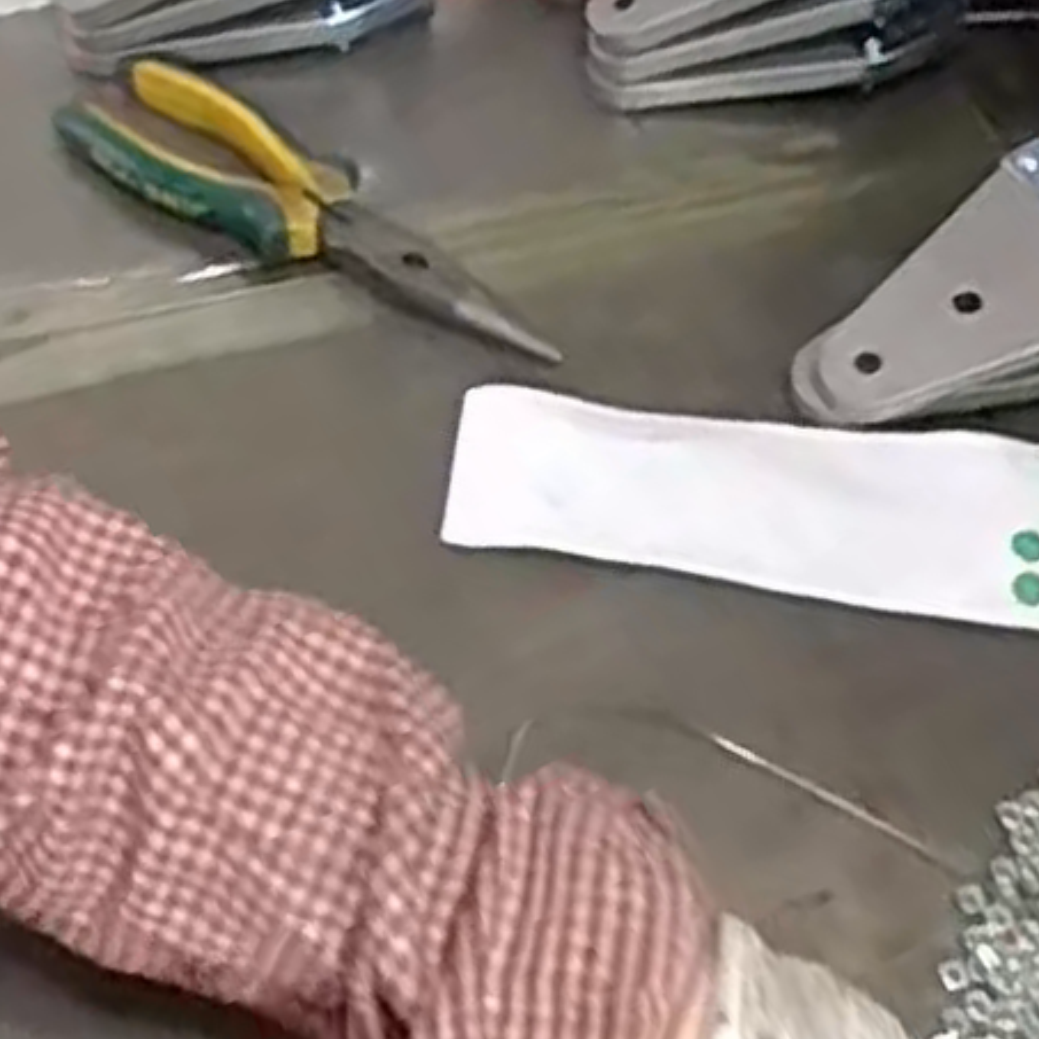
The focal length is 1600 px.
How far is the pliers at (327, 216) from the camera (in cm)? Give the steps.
Edges: (63, 105), (562, 357)
Real span parallel to the image plane ≈ 19.0 cm
Span in the image = √((562 - 63)² + (357 - 105)²) = 559 px
Depth = focal length × real span / span in the image = 1600 × 19.0 / 559 = 54.4 cm
